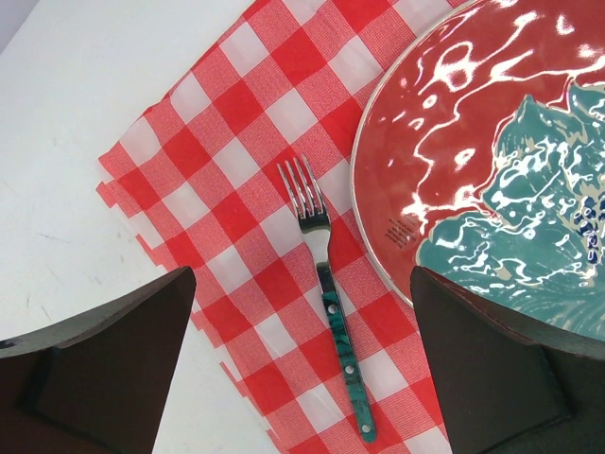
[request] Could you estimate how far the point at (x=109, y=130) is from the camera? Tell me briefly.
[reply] 33.0 cm from the camera.
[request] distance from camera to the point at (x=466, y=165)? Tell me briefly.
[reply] Depth: 23.6 cm.
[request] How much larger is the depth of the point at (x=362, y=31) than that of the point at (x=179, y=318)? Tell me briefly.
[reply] Roughly 11.8 cm.
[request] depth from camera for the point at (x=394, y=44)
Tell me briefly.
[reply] Around 24.7 cm.
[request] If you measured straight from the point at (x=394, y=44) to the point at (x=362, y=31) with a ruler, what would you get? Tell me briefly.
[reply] Roughly 2.4 cm.
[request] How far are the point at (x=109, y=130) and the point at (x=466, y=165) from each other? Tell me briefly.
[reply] It's about 29.8 cm.
